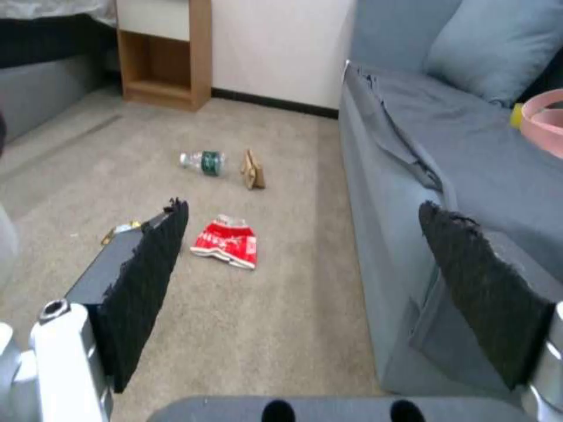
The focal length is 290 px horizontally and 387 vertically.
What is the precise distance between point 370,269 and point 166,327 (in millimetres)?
443

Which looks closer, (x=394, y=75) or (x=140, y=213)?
(x=140, y=213)

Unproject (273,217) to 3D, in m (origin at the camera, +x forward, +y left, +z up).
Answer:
(0.909, 0.029, -0.011)

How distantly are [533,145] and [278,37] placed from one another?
4.532ft

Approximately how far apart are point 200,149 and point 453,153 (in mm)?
981

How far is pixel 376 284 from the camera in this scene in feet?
1.93

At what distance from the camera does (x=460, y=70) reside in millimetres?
1121

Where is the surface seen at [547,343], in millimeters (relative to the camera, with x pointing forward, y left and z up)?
(71, -66, -25)

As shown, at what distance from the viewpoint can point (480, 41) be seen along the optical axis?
1.03 m

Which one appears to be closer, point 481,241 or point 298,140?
point 481,241

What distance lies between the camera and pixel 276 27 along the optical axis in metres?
1.67

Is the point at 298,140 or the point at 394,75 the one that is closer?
the point at 394,75

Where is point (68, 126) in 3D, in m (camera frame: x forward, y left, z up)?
(1.209, 0.917, 0.276)

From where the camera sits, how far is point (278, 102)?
1.83m

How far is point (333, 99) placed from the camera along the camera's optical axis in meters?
1.79

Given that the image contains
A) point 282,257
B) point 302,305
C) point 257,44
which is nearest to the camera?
point 302,305

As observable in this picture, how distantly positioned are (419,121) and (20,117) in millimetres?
1374

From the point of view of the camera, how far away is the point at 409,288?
41.6 cm

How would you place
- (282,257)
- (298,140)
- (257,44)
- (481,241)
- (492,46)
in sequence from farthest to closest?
(257,44) > (298,140) > (492,46) > (282,257) > (481,241)

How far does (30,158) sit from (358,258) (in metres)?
1.12

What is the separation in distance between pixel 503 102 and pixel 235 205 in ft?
2.96

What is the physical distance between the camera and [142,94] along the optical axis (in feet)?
5.13

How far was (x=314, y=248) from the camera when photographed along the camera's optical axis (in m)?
0.82
